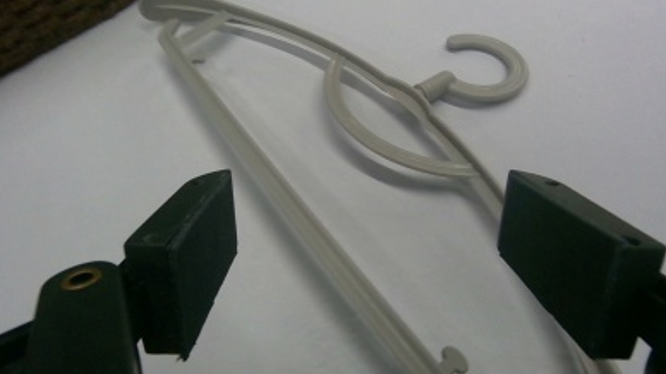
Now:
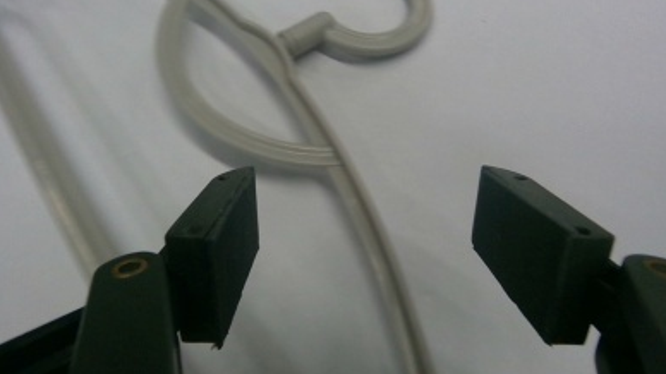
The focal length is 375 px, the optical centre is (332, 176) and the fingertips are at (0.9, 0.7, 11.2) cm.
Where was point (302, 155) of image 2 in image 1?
[448, 168]
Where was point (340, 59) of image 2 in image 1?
[460, 105]
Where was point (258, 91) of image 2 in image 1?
[402, 127]
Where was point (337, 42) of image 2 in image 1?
[458, 92]
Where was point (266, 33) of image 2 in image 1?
[407, 85]
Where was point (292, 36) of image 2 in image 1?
[426, 87]
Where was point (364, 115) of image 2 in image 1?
[488, 143]
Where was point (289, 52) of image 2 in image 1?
[426, 97]
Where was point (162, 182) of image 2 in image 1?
[330, 193]
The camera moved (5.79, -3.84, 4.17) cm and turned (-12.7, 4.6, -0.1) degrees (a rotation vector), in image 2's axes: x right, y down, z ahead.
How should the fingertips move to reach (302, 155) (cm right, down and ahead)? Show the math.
Match in image 1: (448, 168)
Lens distortion: small
Without the rotation = (448, 168) rotated by (12.7, -4.6, 0.1) degrees = (419, 84)
Disparity in x = 419 − 302 = 117 px
Pixels from centre = 419 − 332 = 87 px
Depth = (focal length × move right − pixels from centre × move ahead) / disparity = (375 × 5.79 − 87 × 4.17) / 117 = (2171.25 − 362.79) / 117 = 1808.46 / 117 = 15.5 cm
Right of the camera = (x − centre x) × depth / focal length = (302 − 332) × 15.5 / 375 = -1.2 cm
Down from the camera = (y − centre y) × depth / focal length = (155 − 176) × 15.5 / 375 = -0.9 cm
From the fingertips = (right, down, depth) − fingertips = (-1.2, -0.9, 15.5) − (0.9, 0.7, 11.2) = (-2.1, -1.6, 4.3) cm
Would closing now pinch that exact spot? no
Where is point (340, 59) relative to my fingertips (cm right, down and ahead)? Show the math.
Match in image 1: (460, 105)
Lens distortion: small
Without the rotation = (460, 105) rotated by (12.7, -4.6, 0.1) degrees = (435, 17)
Disparity in x = 435 − 340 = 95 px
Pixels from centre = 435 − 332 = 103 px
Depth = (focal length × move right − pixels from centre × move ahead) / disparity = (375 × 5.79 − 103 × 4.17) / 95 = (2171.25 − 429.51) / 95 = 1741.74 / 95 = 18.3 cm
Right of the camera = (x − centre x) × depth / focal length = (340 − 332) × 18.3 / 375 = 0.4 cm
Down from the camera = (y − centre y) × depth / focal length = (59 − 176) × 18.3 / 375 = -5.7 cm
From the fingertips = (right, down, depth) − fingertips = (0.4, -5.7, 18.3) − (0.9, 0.7, 11.2) = (-0.5, -6.4, 7.1) cm
Would closing now pinch that exact spot? no
